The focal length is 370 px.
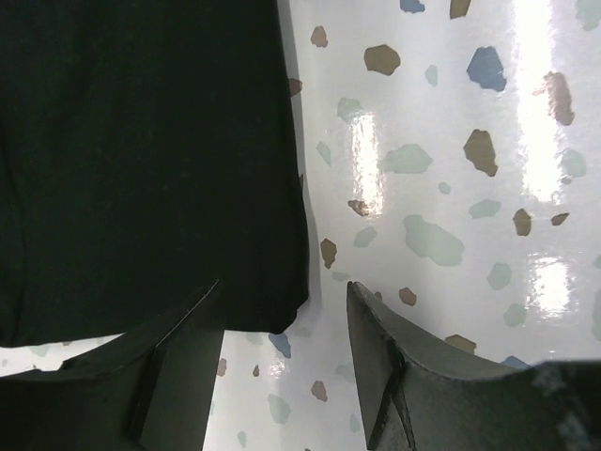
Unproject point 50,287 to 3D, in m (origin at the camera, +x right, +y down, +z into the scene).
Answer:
(-0.158, 0.037, 0.224)

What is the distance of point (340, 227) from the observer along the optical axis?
165 millimetres

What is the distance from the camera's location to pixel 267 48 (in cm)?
16.7

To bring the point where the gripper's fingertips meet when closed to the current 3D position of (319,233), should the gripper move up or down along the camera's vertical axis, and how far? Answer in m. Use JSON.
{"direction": "up", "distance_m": 0.022}

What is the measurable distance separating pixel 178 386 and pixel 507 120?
0.144 m

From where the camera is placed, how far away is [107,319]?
210 mm

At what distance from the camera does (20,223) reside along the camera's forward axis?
231 millimetres

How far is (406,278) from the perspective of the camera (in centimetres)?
15.7

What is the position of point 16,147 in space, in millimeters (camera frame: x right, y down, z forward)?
(-181, -50, 226)

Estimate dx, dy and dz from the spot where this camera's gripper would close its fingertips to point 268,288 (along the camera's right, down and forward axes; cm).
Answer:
(-1.0, 0.5, 2.7)

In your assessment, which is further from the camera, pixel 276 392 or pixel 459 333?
pixel 276 392

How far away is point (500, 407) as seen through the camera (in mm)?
42

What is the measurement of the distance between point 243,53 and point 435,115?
0.093 metres

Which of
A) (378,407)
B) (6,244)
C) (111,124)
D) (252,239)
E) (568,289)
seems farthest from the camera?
(6,244)

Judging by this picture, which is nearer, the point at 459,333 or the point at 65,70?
the point at 459,333

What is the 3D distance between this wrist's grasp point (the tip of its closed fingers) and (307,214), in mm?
39

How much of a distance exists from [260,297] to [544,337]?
12.0 centimetres

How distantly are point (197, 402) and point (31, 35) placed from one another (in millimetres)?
238

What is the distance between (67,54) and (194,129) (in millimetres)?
100

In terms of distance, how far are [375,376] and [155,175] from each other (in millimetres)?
154

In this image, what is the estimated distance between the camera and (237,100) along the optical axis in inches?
6.86

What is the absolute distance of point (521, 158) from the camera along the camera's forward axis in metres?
0.139

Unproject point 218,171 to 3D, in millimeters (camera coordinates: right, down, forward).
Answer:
(-43, -28, 180)

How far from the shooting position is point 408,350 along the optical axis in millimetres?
80

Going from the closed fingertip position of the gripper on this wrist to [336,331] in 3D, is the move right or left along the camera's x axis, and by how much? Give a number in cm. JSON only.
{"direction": "right", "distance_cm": 2.2}

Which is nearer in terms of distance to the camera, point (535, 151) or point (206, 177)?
point (535, 151)

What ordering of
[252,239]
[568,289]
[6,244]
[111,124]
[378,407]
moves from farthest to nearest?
1. [6,244]
2. [111,124]
3. [252,239]
4. [568,289]
5. [378,407]
